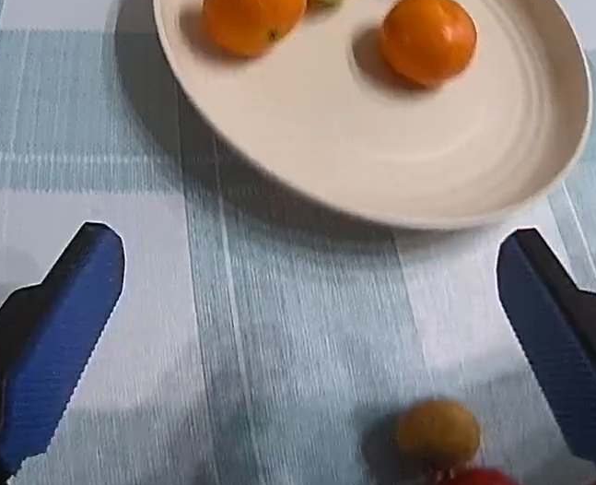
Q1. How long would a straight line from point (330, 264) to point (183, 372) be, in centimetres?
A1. 7.6 centimetres.

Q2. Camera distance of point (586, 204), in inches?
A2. 11.1 inches.

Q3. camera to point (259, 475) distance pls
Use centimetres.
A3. 20.1 centimetres.

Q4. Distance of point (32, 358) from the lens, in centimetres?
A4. 8.6 centimetres.

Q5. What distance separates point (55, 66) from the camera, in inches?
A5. 9.5 inches.

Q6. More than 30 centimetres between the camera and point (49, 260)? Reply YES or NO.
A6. NO.

